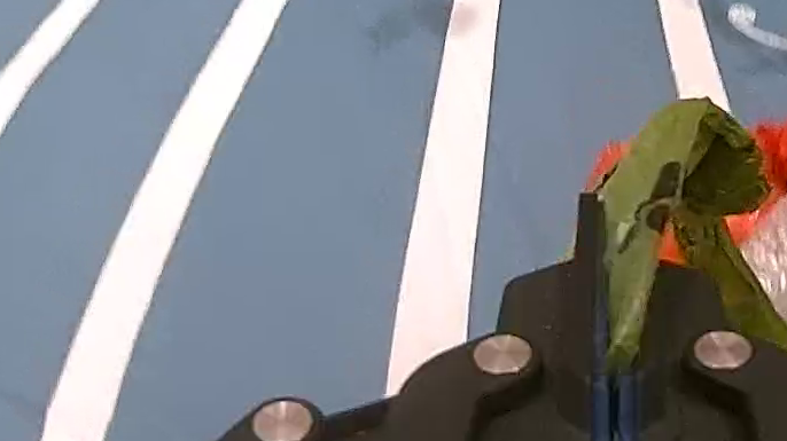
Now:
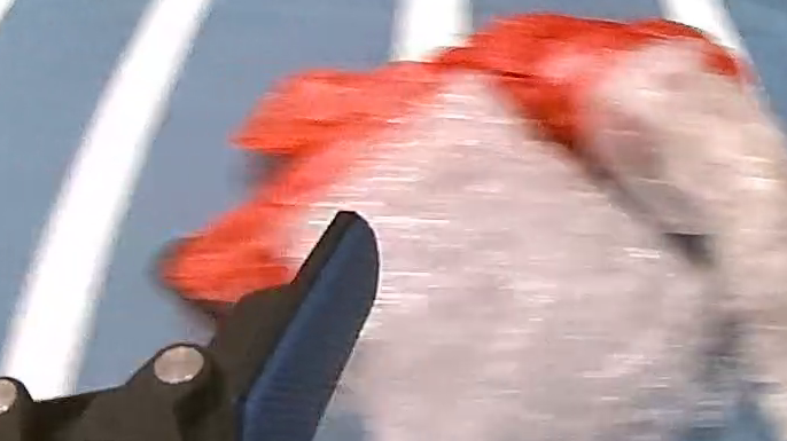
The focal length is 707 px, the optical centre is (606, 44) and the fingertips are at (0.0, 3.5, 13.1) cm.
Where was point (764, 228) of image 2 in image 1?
out of view
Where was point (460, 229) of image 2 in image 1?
out of view
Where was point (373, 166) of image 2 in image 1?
[781, 226]
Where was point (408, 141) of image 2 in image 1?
out of view
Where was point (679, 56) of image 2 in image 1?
out of view
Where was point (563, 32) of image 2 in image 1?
out of view
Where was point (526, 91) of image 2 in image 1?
out of view
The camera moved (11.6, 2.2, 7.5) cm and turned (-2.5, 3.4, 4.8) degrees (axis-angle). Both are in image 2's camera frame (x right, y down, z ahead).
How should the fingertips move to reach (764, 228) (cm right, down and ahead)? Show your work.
Same point in image 1: out of view, so can't triangulate
Depth ≈ 20.4 cm
Right of the camera ≈ 4.8 cm
Down from the camera ≈ 5.6 cm
From the fingertips = (right, down, depth) - fingertips = (4.8, 5.6, 20.4) - (0.0, 3.5, 13.1) = (4.8, 2.1, 7.3) cm
Would the fingertips close on that exact spot? no
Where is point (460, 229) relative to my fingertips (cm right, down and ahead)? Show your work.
Same point in image 1: out of view, so can't triangulate
Depth ≈ 16.6 cm
Right of the camera ≈ -3.6 cm
Down from the camera ≈ 4.5 cm
From the fingertips = (right, down, depth) - fingertips = (-3.6, 4.5, 16.6) - (0.0, 3.5, 13.1) = (-3.6, 1.0, 3.5) cm
Would the fingertips close on that exact spot? no
